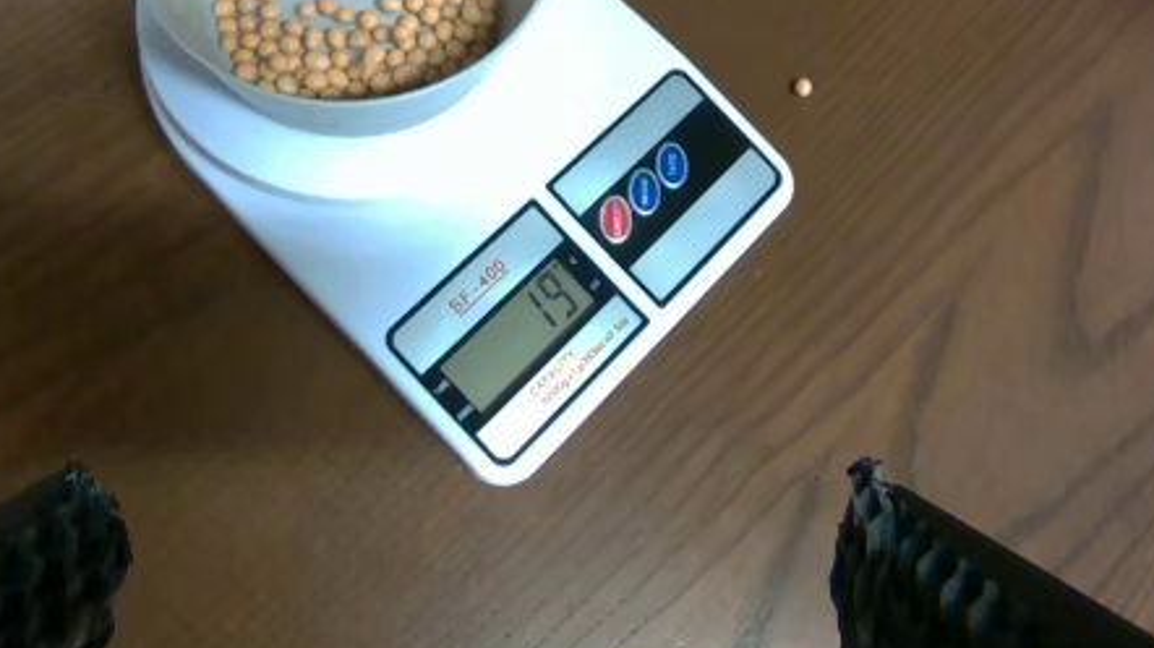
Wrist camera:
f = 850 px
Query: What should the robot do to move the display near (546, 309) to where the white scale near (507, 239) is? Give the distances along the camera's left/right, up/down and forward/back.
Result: 1 centimetre left / 2 centimetres up / 0 centimetres forward
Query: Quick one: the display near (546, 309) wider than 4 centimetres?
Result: no
